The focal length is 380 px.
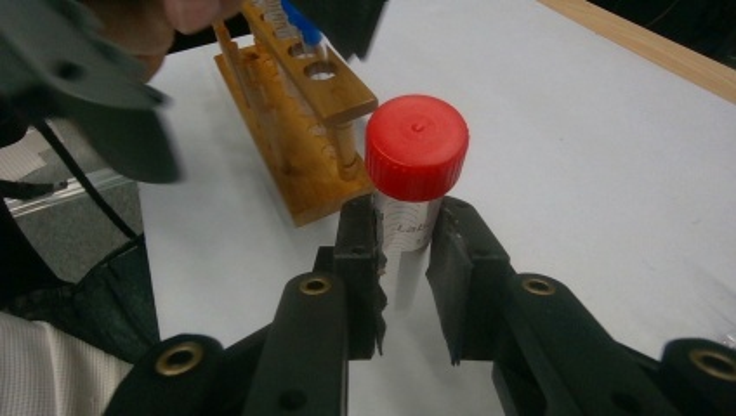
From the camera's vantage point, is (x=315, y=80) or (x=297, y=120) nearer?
(x=315, y=80)

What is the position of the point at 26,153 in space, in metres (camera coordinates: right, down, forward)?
(-1.083, -0.172, 1.192)

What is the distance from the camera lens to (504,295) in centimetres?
7.1

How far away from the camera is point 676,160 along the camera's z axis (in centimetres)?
30.0

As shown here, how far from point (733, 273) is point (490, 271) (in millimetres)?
267

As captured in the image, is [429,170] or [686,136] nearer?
[429,170]

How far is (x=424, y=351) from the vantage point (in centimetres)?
21.3

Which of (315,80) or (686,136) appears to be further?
(686,136)

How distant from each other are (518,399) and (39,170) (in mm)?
1539

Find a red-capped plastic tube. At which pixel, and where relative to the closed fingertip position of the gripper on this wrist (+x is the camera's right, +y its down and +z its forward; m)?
(414,174), offset (-0.001, -0.012, -0.051)

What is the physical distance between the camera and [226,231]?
0.269 metres

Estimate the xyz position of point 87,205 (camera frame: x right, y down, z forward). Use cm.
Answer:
(-81.9, -0.6, 109.6)

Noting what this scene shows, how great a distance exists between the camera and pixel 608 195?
0.918ft

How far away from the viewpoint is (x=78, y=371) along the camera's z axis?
0.798 feet

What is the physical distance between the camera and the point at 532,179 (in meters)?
0.292

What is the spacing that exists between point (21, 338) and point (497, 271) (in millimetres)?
312

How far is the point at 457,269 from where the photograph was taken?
7.7 centimetres

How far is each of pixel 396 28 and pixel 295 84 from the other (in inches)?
10.27
